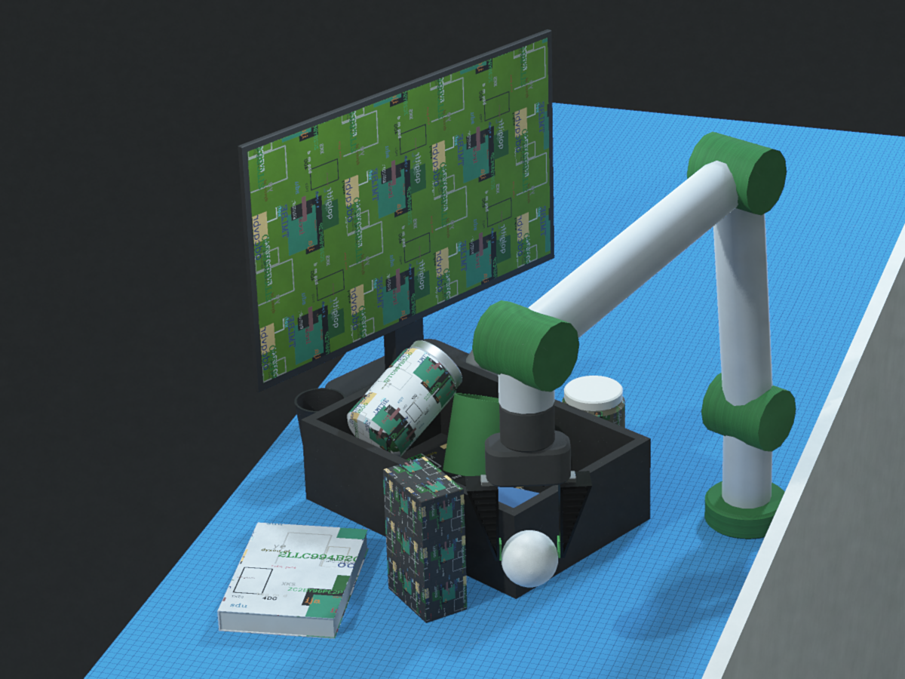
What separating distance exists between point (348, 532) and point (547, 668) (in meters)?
0.374

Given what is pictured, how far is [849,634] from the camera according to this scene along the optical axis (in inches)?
148.28

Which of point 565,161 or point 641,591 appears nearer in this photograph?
point 641,591

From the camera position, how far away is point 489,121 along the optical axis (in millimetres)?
3799

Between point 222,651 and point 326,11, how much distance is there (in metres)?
4.712

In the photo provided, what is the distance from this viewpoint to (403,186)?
371.5 cm

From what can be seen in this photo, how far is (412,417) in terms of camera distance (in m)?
3.479

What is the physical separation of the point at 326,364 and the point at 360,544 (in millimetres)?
2370

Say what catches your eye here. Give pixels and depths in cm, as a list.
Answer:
- ball [529,558]: 311.4 cm
- book [294,581]: 333.8 cm

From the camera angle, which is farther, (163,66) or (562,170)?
(163,66)

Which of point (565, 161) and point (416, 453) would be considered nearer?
point (416, 453)

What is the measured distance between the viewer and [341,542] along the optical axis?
3.419 m

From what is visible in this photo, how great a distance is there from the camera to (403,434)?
3.475m

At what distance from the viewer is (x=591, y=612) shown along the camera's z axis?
10.857 feet

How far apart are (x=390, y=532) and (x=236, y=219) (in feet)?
10.563

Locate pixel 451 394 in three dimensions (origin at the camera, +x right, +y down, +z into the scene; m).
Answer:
(-0.001, 0.073, 3.524)

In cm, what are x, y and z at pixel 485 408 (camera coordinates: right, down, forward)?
(4.3, 9.0, 348.1)

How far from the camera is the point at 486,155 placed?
12.527 ft
